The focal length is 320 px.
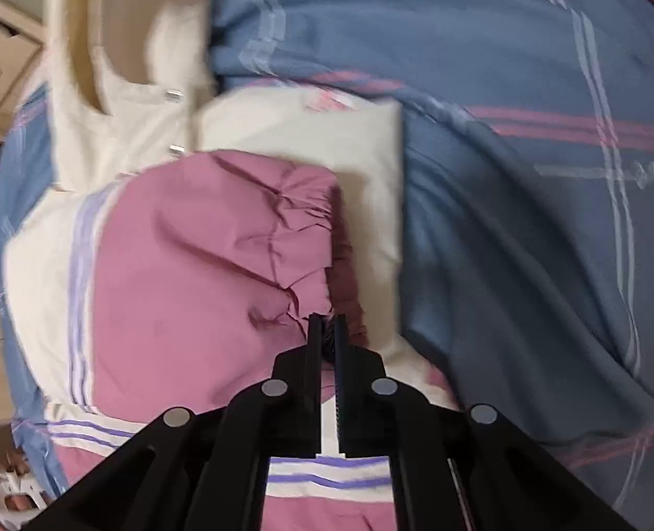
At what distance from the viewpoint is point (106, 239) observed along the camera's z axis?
0.571ft

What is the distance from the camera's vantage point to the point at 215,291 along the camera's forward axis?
0.467ft

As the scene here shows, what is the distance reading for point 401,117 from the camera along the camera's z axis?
21.0cm

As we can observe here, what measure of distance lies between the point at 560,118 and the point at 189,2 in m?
0.39

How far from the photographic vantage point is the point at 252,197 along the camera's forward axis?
0.15m

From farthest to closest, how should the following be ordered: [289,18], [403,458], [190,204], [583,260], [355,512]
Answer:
[289,18]
[355,512]
[583,260]
[190,204]
[403,458]

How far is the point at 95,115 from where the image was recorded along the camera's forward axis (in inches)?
9.00

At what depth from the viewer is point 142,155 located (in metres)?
0.24

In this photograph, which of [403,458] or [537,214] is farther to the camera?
[537,214]

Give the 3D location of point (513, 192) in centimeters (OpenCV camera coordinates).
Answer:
(13.1, -4.9, 19.4)

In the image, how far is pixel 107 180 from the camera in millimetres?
255

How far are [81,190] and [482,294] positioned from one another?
0.38 metres

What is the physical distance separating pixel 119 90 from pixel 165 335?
21.8 cm

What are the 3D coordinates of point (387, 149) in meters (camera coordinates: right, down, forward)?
(0.041, -0.078, 0.204)

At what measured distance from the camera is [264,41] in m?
0.25

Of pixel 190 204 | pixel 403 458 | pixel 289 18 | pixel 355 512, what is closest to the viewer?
pixel 403 458

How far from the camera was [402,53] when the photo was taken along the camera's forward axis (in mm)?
217

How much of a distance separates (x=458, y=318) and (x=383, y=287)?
58 millimetres

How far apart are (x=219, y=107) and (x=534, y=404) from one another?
0.34 meters

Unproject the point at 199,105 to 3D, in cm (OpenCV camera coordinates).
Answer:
(-11.1, -13.7, 23.7)

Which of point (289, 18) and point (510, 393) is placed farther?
point (289, 18)

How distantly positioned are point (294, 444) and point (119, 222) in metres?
0.17
